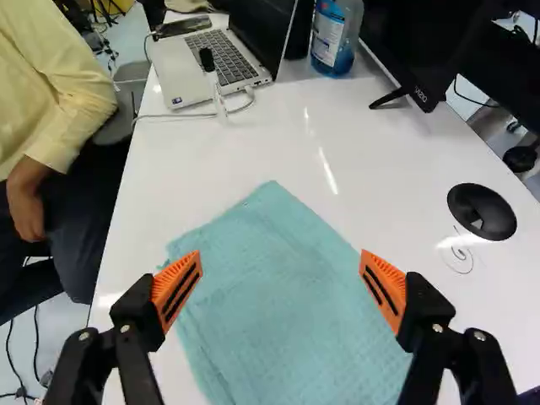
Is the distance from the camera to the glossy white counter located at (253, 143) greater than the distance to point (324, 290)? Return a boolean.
true
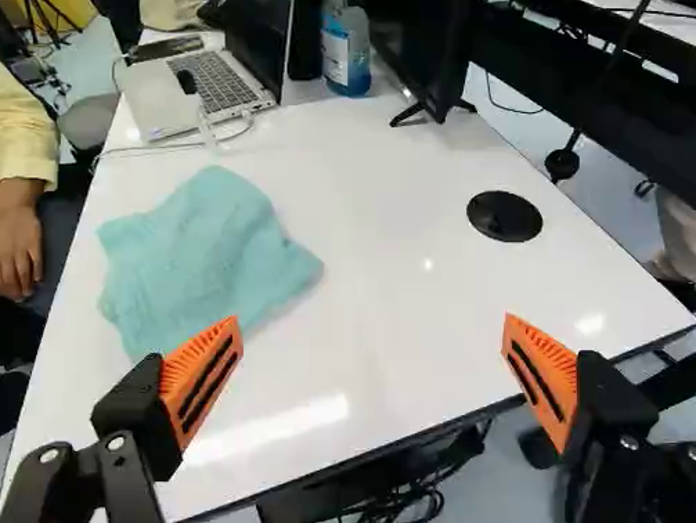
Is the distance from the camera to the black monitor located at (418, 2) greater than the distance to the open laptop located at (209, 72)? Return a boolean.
false
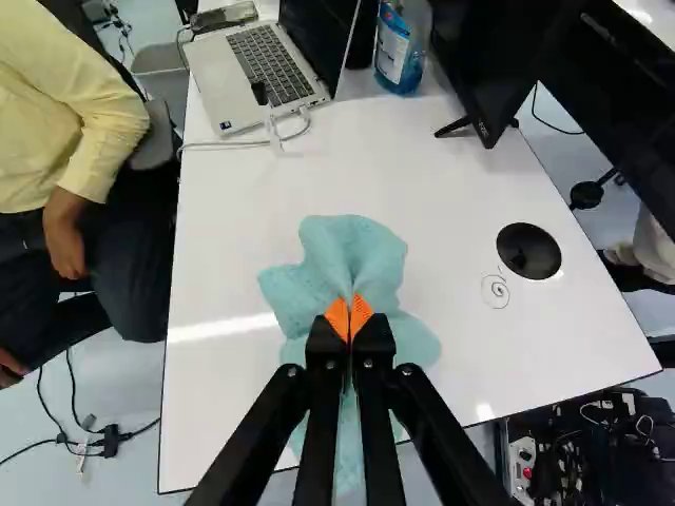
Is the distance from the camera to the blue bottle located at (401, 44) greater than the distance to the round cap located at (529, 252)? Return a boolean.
true
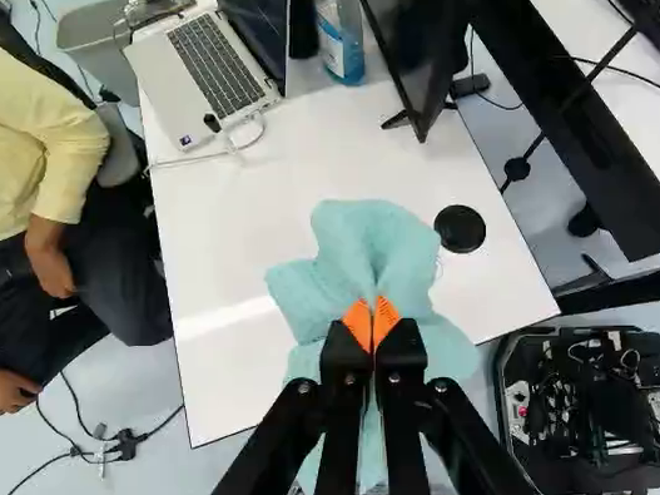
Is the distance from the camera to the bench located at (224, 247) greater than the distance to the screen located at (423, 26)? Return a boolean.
true
